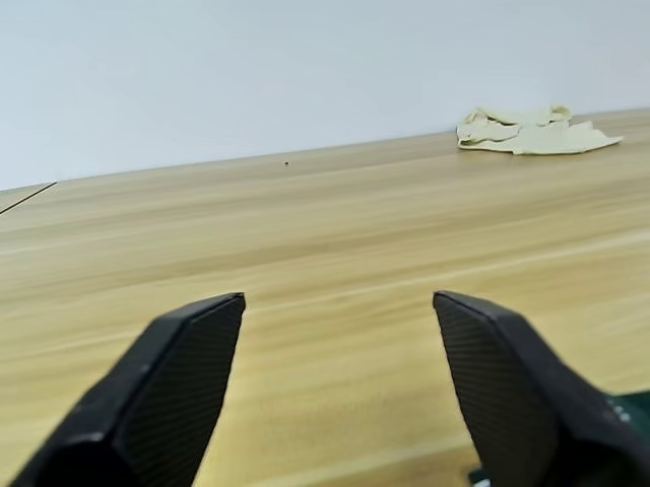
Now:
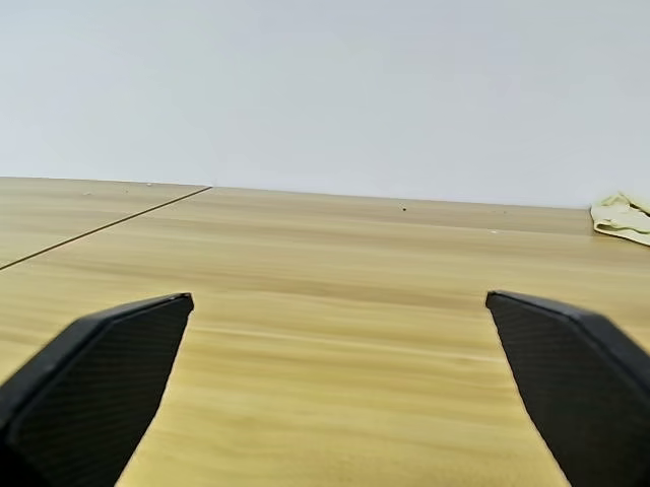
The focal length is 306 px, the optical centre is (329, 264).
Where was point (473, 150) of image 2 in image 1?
[340, 88]
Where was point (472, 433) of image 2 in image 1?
[347, 367]
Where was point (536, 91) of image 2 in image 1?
[384, 16]
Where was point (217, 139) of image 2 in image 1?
[43, 122]
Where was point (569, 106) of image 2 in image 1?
[417, 27]
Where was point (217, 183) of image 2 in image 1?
[63, 176]
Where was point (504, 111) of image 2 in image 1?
[358, 41]
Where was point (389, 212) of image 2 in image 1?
[271, 169]
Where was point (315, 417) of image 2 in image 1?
hidden
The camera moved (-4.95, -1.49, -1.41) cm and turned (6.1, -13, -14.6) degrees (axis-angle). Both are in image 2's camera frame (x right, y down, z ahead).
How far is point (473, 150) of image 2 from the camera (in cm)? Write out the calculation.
Match in image 1: (340, 88)
Lens distortion: small
Without the rotation = (340, 88) rotated by (-6.1, 13, 14.6) degrees = (449, 138)
Parallax in x = 449 - 473 = -24 px
Pixels from centre = 449 - 329 = 120 px
Depth = (focal length * move right - pixels from centre * move ahead) / parallax = (306 * (-4.95) - 120 * (-1.41)) / (-24) = (-1514.7 - (-169.2)) / (-24) = -1345.5 / (-24) = 56.1 cm
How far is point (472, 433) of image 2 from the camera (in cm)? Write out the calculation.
Match in image 1: (347, 367)
Lens distortion: small
Without the rotation = (347, 367) rotated by (-6.1, 13, 14.6) degrees = (387, 419)
Parallax in x = 387 - 472 = -85 px
Pixels from centre = 387 - 329 = 58 px
Depth = (focal length * move right - pixels from centre * move ahead) / parallax = (306 * (-4.95) - 58 * (-1.41)) / (-85) = (-1514.7 - (-81.78)) / (-85) = -1432.92 / (-85) = 16.9 cm
